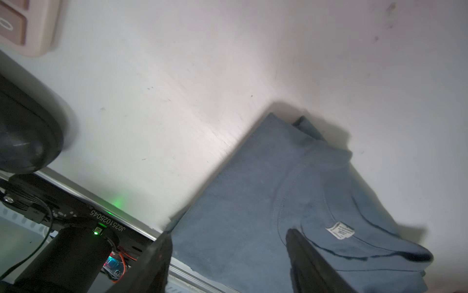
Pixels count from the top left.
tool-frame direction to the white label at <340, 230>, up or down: down
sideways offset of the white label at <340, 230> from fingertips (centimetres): 11.4 right
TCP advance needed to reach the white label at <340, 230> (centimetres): 5.2
